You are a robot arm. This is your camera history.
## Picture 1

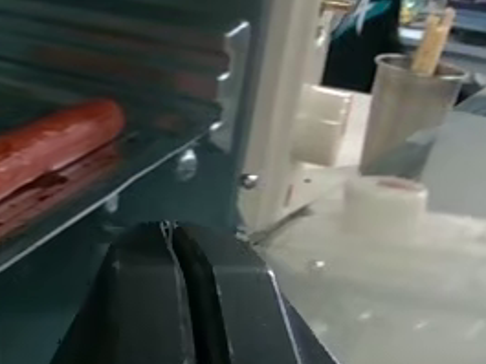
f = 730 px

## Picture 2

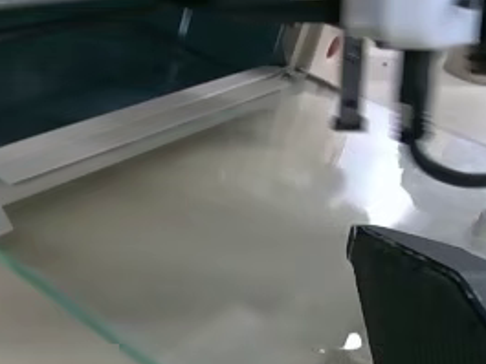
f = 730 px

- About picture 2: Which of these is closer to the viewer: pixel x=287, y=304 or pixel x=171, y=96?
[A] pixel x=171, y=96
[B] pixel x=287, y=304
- B
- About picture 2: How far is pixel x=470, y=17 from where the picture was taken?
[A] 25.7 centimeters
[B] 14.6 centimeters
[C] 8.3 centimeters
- A
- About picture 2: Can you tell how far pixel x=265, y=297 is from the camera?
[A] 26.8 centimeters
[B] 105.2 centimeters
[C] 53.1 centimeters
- A
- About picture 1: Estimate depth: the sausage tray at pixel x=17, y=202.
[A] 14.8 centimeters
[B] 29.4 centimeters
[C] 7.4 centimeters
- B
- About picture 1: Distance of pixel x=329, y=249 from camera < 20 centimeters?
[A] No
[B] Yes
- A
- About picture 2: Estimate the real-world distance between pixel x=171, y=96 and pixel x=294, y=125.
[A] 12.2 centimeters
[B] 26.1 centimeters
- A
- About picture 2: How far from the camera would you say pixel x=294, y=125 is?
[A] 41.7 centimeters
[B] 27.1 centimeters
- A
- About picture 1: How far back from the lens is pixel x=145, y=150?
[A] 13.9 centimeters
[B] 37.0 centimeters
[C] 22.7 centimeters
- B
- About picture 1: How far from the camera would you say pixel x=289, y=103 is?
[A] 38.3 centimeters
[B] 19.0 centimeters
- A
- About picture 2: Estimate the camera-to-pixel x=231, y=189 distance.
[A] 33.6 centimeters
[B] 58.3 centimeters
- A
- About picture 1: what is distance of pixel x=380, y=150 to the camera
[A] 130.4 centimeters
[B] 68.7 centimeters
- B
